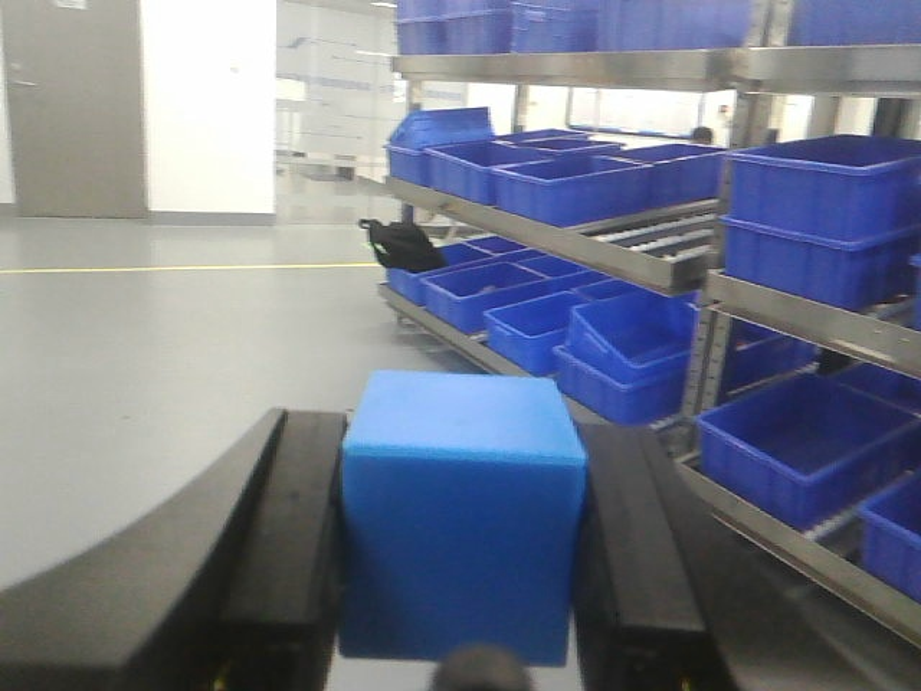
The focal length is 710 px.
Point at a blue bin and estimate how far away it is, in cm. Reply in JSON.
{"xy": [803, 446], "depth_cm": 186.5}
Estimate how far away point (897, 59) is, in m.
1.064
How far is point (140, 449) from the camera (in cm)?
216.2
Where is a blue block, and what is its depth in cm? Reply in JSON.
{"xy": [465, 464], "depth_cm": 9.5}
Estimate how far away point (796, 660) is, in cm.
6.8
